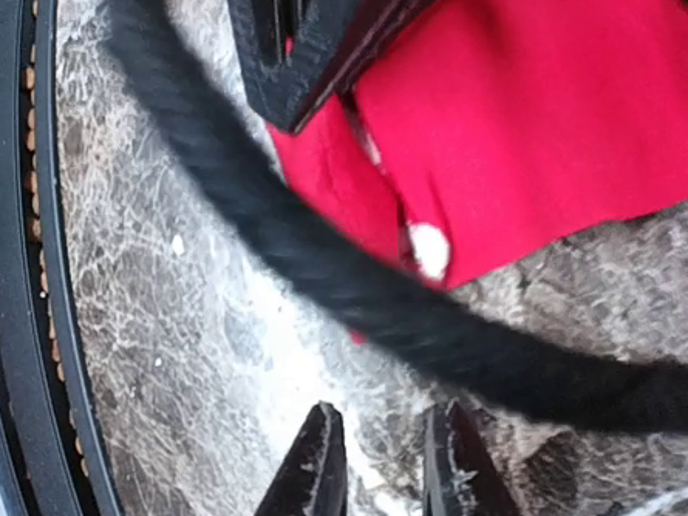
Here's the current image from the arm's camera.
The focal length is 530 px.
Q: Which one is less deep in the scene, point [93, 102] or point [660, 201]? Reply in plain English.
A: Depth-wise, of point [93, 102] and point [660, 201], the nearer is point [660, 201].
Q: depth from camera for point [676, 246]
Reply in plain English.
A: Looking through the camera, point [676, 246] is about 0.116 meters away.
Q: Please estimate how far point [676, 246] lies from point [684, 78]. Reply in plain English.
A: The estimated distance from point [684, 78] to point [676, 246] is 0.044 meters.
